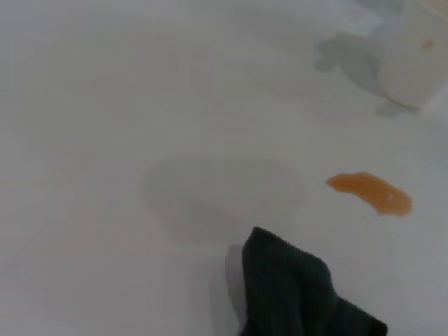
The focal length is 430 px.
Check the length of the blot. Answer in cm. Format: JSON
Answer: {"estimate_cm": 5.2}
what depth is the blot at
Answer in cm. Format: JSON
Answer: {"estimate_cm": 29.1}
